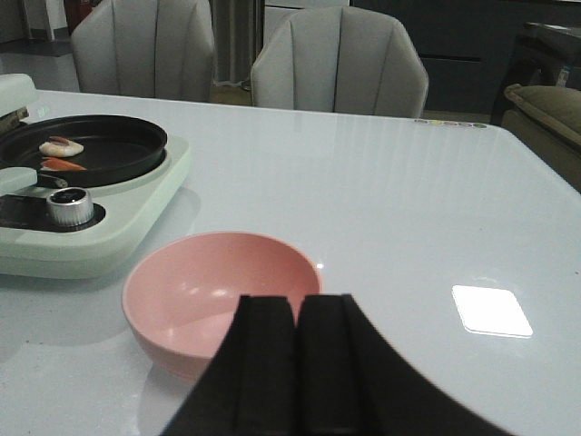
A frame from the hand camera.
(1) Estimate the camera's range to the point at column 132, row 243.
(1) 3.90 m
(2) 0.38 m
(3) 0.82 m
(4) 1.79 m
Solution: (2) 0.38 m
(2) Tell me the distance from the camera to the point at column 137, row 52.
(1) 4.00 m
(2) 0.98 m
(3) 2.51 m
(4) 1.57 m
Solution: (4) 1.57 m
(3) What distance separates the point at column 107, row 145 from the camera?
(1) 0.24 m
(2) 0.53 m
(3) 1.14 m
(4) 2.48 m
Solution: (2) 0.53 m
